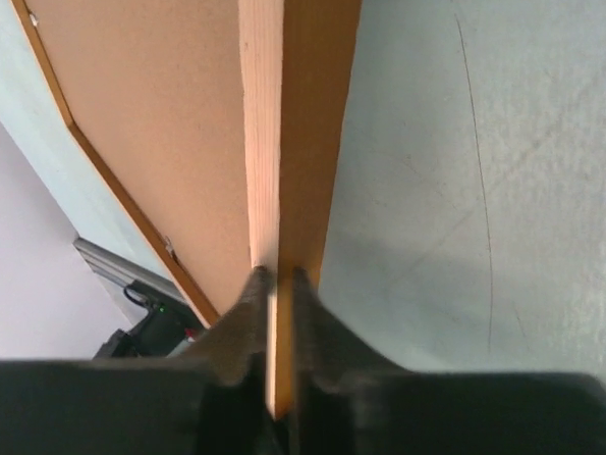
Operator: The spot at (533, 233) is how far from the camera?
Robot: Somewhere near 19.4 centimetres.
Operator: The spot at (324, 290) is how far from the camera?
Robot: Somewhere near 33.5 centimetres.
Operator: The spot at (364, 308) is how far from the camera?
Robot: Somewhere near 31.6 centimetres.
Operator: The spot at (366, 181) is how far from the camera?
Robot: Somewhere near 23.5 centimetres.
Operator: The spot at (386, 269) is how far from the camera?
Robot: Somewhere near 27.2 centimetres.
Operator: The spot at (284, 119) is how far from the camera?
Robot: Somewhere near 9.9 centimetres.
